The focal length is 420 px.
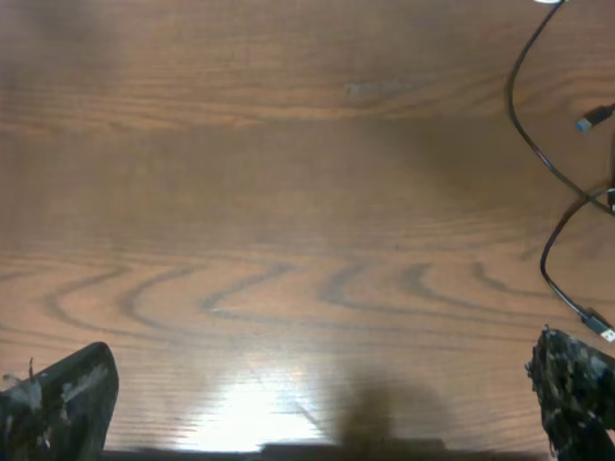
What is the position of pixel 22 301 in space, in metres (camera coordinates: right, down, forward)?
(-0.344, 0.086, 0.503)

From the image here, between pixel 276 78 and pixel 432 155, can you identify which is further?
pixel 276 78

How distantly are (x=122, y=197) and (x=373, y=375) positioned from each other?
0.368 m

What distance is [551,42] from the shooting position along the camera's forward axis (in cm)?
51.2

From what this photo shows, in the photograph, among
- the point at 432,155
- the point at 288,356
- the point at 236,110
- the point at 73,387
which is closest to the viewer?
the point at 73,387

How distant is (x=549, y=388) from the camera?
0.088 meters

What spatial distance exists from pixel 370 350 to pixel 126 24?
0.536m

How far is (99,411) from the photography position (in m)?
0.089

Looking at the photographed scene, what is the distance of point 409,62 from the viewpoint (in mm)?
523

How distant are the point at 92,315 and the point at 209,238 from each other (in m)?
0.164

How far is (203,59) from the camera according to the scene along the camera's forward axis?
0.549m

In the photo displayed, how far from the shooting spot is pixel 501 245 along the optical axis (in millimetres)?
468

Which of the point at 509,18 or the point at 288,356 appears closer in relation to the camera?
the point at 288,356

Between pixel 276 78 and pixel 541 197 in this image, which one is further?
pixel 276 78

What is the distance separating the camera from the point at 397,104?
1.682 feet

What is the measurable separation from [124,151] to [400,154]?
346 mm

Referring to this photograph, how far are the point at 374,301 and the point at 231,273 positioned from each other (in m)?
0.169

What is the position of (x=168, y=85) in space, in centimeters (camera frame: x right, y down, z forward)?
(-18.2, -19.1, 54.5)

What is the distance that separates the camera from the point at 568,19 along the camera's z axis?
1.693ft

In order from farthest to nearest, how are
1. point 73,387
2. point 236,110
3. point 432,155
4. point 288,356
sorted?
point 236,110, point 432,155, point 288,356, point 73,387

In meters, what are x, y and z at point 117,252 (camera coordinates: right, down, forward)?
(-0.230, 0.027, 0.505)

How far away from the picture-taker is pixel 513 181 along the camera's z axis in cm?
48.1

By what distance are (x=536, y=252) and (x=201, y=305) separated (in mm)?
385
